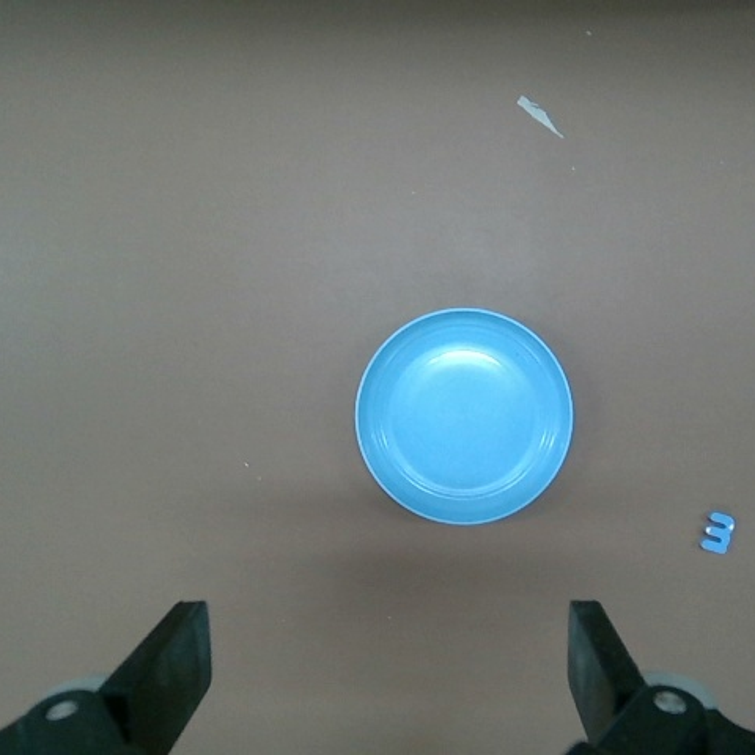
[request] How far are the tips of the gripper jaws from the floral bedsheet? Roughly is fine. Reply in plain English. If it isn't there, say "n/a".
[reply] n/a
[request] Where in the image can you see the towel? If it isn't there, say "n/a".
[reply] n/a
